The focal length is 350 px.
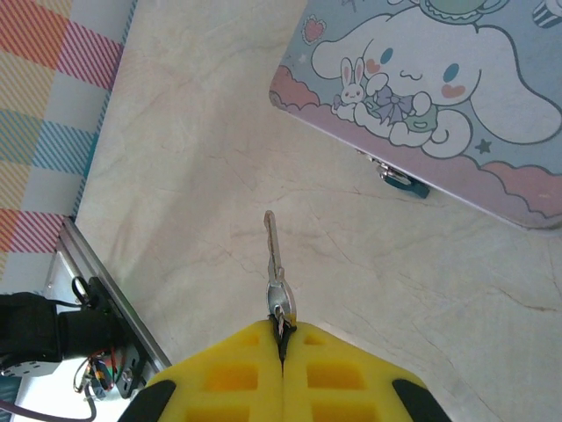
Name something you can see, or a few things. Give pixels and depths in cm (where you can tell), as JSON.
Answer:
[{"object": "key", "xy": [274, 264]}, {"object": "padlock", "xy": [402, 181]}, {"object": "cartoon tin", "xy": [413, 79], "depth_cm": 15.9}]

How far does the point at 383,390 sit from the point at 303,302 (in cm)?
22.1

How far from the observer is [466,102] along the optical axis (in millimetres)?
143

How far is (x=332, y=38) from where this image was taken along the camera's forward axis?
19.4 centimetres

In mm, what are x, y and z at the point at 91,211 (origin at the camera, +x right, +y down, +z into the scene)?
(-321, -1, 594)

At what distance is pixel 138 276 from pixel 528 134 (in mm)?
448

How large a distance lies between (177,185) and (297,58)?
256mm

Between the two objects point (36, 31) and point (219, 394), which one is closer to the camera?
point (219, 394)

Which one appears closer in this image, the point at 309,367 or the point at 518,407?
the point at 309,367

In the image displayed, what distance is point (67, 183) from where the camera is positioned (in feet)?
2.180

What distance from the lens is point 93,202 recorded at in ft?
1.946

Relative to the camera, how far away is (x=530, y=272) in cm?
18.2

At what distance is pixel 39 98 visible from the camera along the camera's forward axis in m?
0.586

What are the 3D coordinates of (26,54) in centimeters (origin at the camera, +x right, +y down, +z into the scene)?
(-40.5, -25.6, 55.4)

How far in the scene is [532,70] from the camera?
128mm

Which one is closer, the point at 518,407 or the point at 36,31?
the point at 518,407

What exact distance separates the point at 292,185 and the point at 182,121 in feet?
0.685

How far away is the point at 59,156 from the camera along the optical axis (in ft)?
2.093
